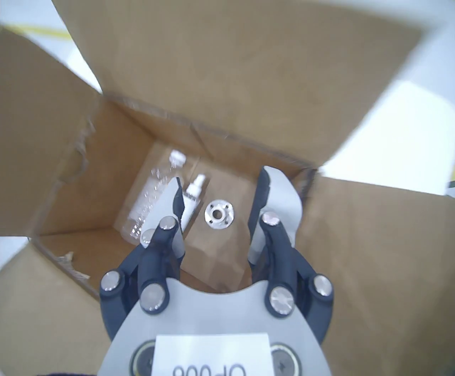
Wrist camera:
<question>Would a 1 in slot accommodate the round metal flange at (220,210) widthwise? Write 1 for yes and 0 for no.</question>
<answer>0</answer>
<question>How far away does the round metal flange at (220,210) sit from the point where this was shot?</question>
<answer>33.2 cm</answer>
